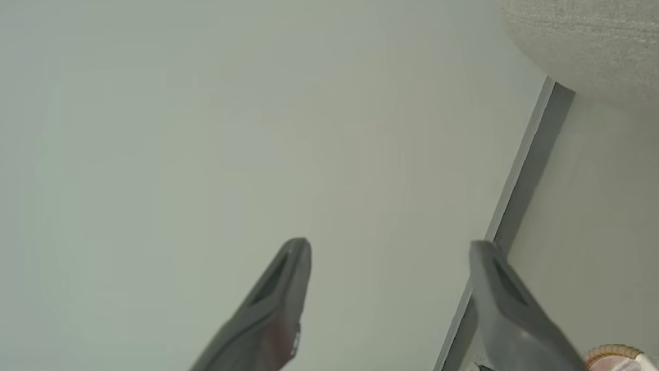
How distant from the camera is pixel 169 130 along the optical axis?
24.73 inches

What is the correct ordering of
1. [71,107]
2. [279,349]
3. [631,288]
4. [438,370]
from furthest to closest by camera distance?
[438,370] → [71,107] → [631,288] → [279,349]

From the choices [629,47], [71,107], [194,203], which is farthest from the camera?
[194,203]

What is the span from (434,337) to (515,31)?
0.697m

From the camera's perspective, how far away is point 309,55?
1.991 ft

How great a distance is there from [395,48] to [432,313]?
1.729 ft

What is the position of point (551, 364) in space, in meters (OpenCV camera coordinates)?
(0.039, 0.031, 0.064)

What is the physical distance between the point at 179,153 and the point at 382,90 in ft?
1.064

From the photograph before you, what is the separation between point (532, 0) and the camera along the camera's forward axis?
0.273 meters

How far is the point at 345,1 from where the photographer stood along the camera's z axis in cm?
58.2

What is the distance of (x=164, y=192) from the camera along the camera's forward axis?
26.06 inches

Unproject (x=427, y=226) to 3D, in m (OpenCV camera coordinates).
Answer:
(0.183, 0.078, 0.729)

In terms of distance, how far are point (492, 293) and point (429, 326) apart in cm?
81.3

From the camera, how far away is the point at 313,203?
0.696m

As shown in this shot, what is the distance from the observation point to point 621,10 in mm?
191

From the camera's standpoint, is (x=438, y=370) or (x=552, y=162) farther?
(x=438, y=370)

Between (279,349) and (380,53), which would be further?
(380,53)

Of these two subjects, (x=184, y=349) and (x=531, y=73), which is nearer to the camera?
(x=531, y=73)

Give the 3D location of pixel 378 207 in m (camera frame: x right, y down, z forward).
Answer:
(0.088, 0.040, 0.707)

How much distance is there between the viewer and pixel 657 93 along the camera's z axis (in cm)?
19.8

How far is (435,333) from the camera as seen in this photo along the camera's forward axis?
835 millimetres

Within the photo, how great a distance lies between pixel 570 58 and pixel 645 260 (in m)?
0.383

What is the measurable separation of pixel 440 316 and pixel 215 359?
0.823 meters
